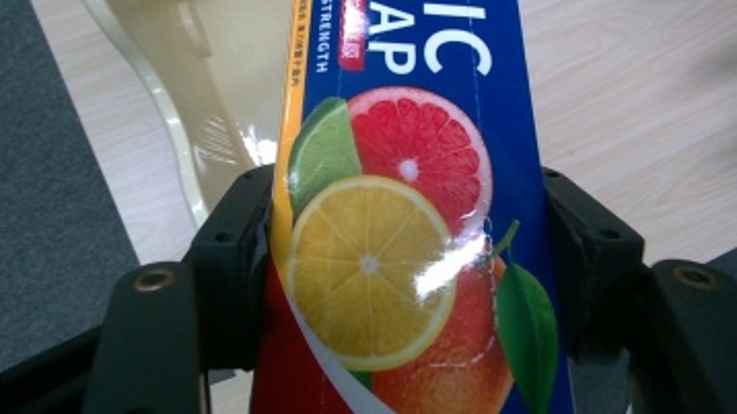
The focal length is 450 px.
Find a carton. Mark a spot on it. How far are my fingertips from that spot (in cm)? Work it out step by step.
Where the fingertips would meet: at (392, 196), depth ≈ 11.4 cm
Carton: at (410, 316), depth ≈ 7.9 cm
Forward = object depth − fingertip depth = 7.9 − 11.4 = -3.5 cm
Right of the fingertips ≈ 0.0 cm
Down from the fingertips ≈ 1.9 cm
Distance = √(forward² + right² + down²) = √((-3.5)² + 0.0² + 1.9²) = 4.0 cm
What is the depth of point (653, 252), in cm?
42.4
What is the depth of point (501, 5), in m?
0.109
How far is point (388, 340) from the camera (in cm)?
7.8
